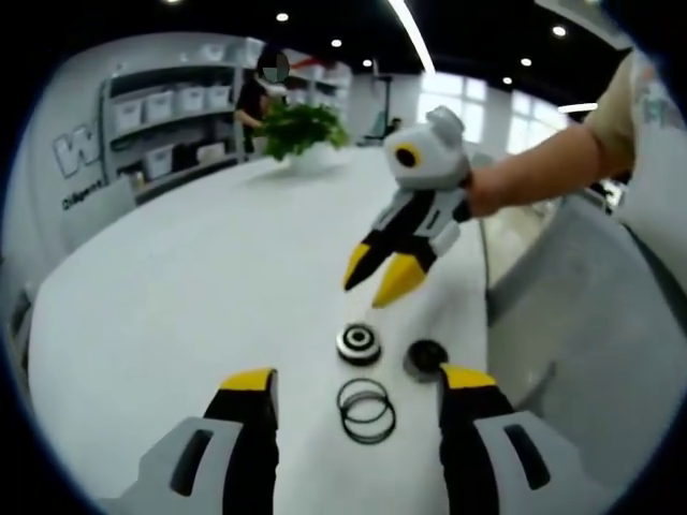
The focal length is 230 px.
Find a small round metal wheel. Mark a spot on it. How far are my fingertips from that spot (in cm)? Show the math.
Where the fingertips would meet: pixel (357, 369), depth ≈ 11.6 cm
Small round metal wheel: pixel (359, 348), depth ≈ 19.9 cm
Ahead = object depth − fingertip depth = 19.9 − 11.6 = 8.3 cm
Right of the fingertips ≈ 0.4 cm
Down from the fingertips ≈ 2.0 cm
Total distance = √(ahead² + right² + down²) = √(8.3² + 0.4² + 2.0²) = 8.5 cm
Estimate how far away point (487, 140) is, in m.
3.400
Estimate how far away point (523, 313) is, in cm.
22.1
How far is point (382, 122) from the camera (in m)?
1.778
